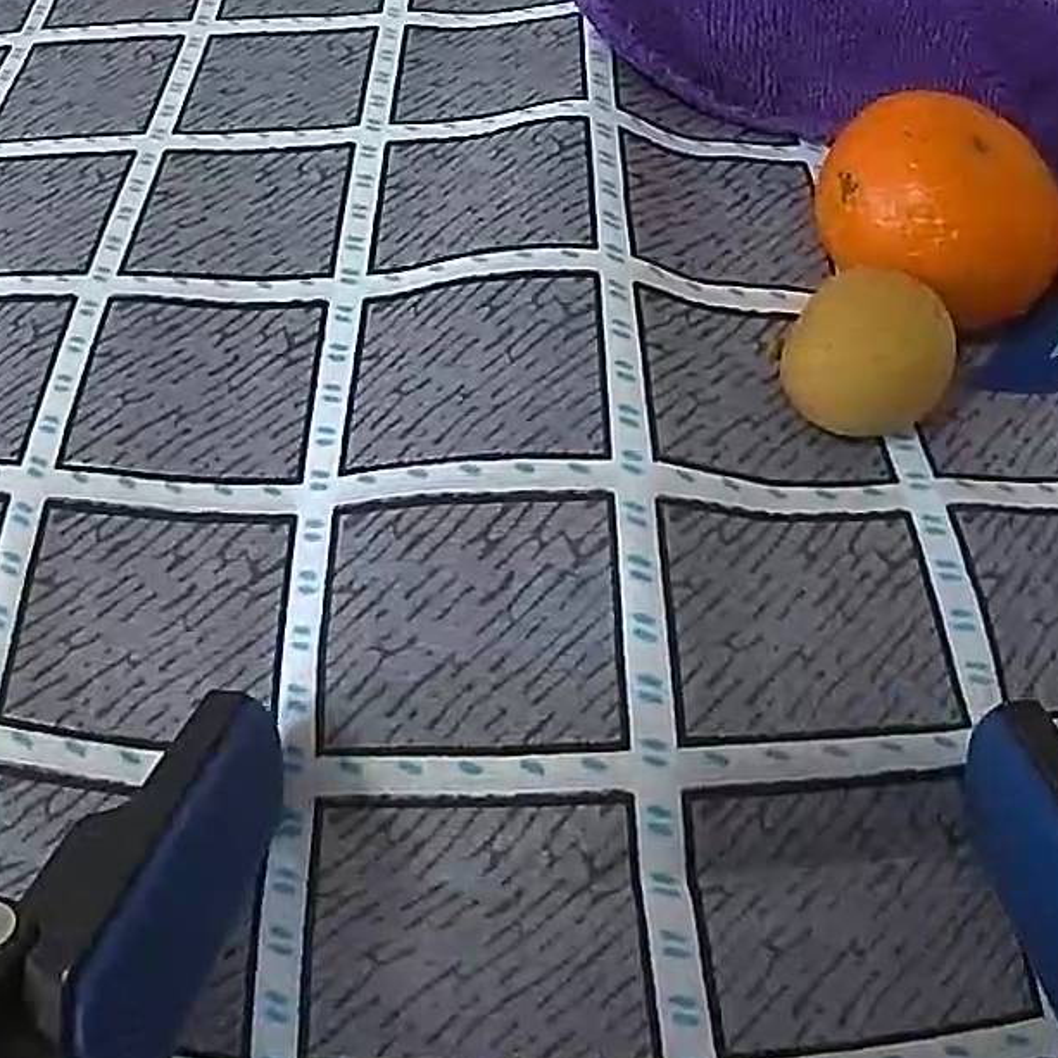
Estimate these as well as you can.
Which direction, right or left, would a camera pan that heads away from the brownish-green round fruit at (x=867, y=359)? Left.
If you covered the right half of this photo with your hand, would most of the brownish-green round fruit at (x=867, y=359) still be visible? No.
